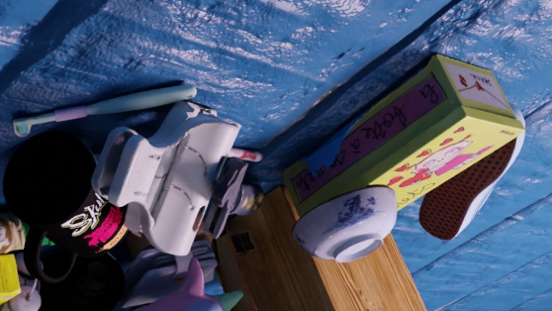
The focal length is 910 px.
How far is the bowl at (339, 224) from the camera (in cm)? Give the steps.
Edges: (296, 239), (395, 193)
True size ≈ 11.3 cm
Size in pixels = √((395 - 296)² + (239 - 193)²) = 109 px
Distance from the camera = focal length · true size / size in pixels = 910 · 11.3 / 109 = 94.3 cm
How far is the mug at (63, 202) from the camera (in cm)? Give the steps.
Edges: (28, 139), (92, 256)
True size ≈ 11.6 cm
Size in pixels = √((92 - 28)² + (256 - 139)²) = 133 px
Distance from the camera = focal length · true size / size in pixels = 910 · 11.6 / 133 = 79.4 cm
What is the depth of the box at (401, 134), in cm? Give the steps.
Edges: (295, 211), (497, 82)
True size ≈ 25.0 cm
Size in pixels = √((497 - 295)² + (211 - 82)²) = 240 px
Distance from the camera = focal length · true size / size in pixels = 910 · 25.0 / 240 = 94.8 cm
